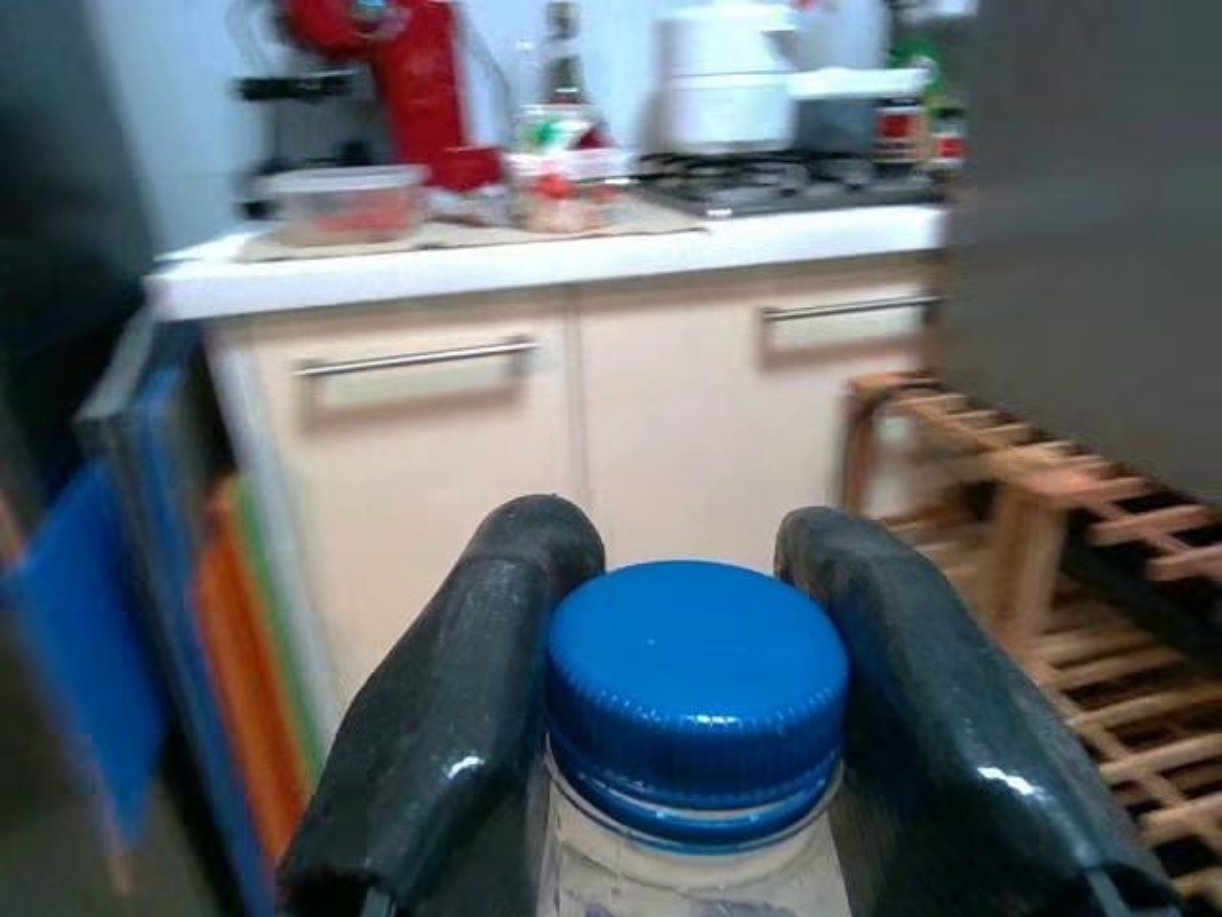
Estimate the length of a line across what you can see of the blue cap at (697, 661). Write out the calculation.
Actual span ≈ 2.8 cm
Endpoints: (697, 562), (697, 841)
Span in pixels = 841 - 562 = 279 px
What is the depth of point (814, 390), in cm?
81.8
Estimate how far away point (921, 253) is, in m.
0.79
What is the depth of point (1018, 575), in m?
0.62
